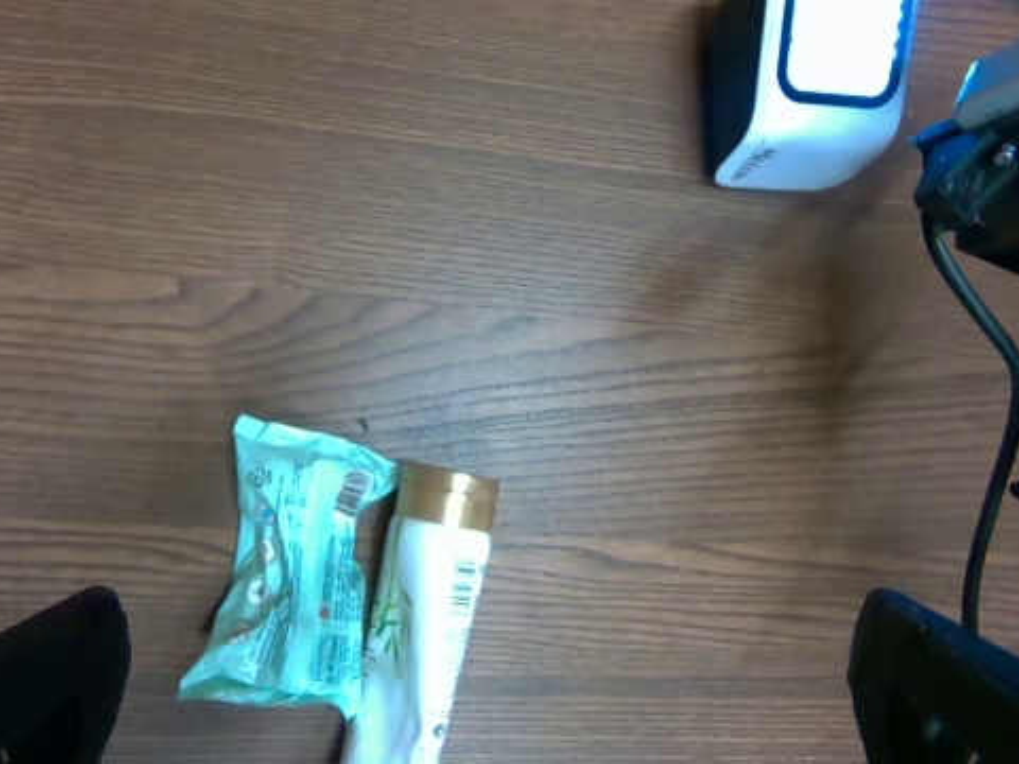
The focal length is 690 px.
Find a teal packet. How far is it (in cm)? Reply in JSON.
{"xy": [279, 658], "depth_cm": 30.3}
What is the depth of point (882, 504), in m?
0.411
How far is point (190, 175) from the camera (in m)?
0.352
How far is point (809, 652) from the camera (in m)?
0.390
